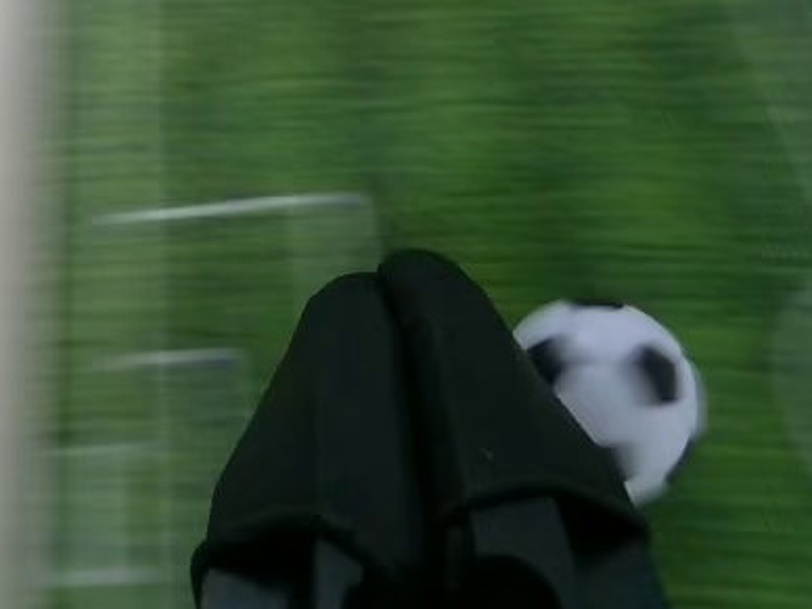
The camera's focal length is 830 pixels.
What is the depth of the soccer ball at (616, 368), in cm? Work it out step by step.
Physical span ≈ 2.3 cm
Edge pixels: (569, 302), (682, 458)
Apparent span = √((682 - 569)² + (458 - 302)²) = 193 px
Depth = focal length × physical span / apparent span = 830 × 2.3 / 193 = 9.9 cm
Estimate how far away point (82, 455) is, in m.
0.107
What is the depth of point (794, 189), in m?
0.121
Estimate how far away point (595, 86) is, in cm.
13.1
